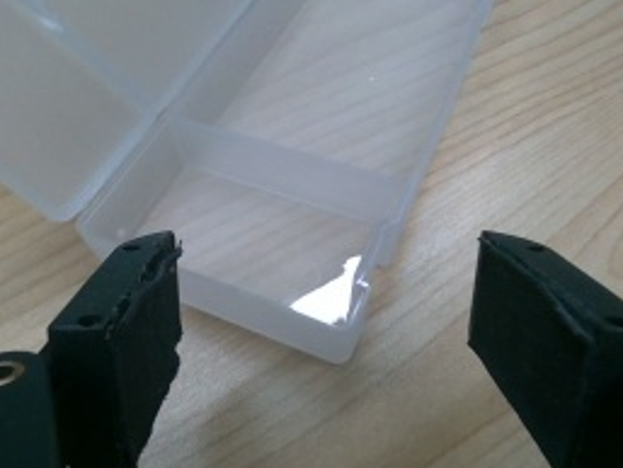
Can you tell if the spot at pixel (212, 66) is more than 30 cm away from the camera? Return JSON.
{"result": false}

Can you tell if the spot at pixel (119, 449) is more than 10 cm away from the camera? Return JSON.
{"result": false}

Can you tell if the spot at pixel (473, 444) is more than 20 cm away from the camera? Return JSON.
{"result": false}

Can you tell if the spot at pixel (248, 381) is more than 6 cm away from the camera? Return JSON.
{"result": true}

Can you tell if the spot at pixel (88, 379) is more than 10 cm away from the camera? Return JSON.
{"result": false}

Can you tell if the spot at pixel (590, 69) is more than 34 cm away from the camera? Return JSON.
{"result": false}

